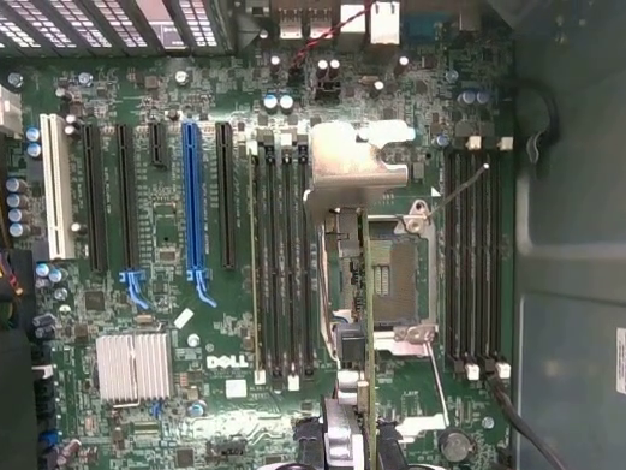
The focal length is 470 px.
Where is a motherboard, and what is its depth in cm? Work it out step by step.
Pixel: (197, 299)
Edge pixels: (36, 281), (511, 249)
Apparent size = sqrt((511 - 36)^2 + (281 - 249)^2) = 476 px
Physical size ≈ 30.2 cm
Distance = focal length * physical size / apparent size = 470 * 30.2 / 476 = 29.8 cm
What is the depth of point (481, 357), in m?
0.308
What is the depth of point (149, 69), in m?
0.290
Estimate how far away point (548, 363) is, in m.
0.279
